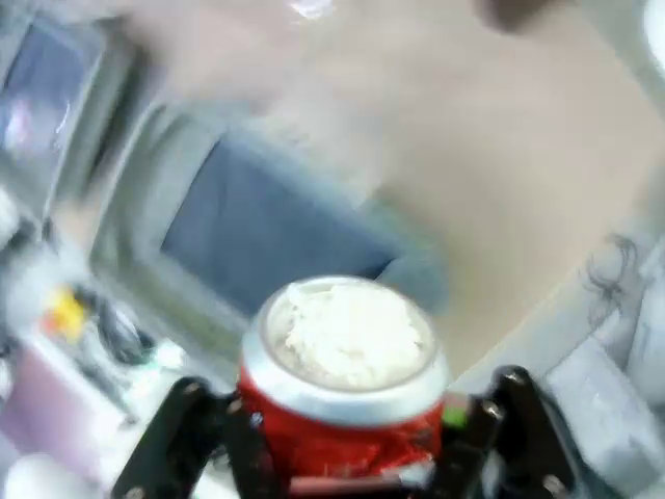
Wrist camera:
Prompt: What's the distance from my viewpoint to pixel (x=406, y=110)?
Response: Approx. 31.6 centimeters.

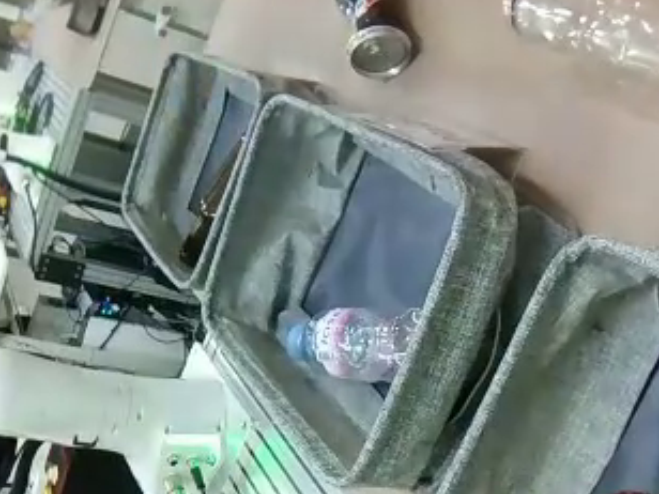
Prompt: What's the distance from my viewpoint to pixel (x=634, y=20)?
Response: Approx. 47.7 centimeters.

